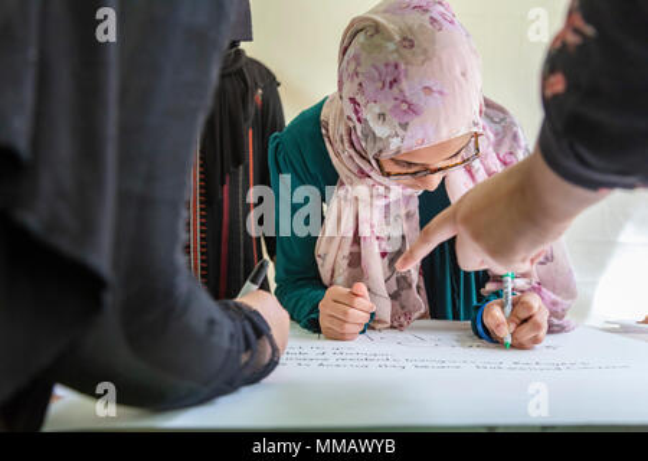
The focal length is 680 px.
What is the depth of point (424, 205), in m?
1.142
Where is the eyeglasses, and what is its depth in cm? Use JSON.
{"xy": [454, 160], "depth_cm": 94.3}
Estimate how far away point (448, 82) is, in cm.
87.7
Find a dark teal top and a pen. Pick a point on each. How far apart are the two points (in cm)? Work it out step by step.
Dark teal top: at (301, 249), depth ≈ 111.5 cm
Pen: at (507, 303), depth ≈ 92.8 cm
Difference in the image plane ≈ 29.3 cm
Depth difference = 111.5 - 92.8 = 18.7 cm
Straight-line distance = √(difference in the image plane² + depth difference²) = √(29.3² + 18.7²) = 34.8 cm
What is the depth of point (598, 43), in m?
0.514
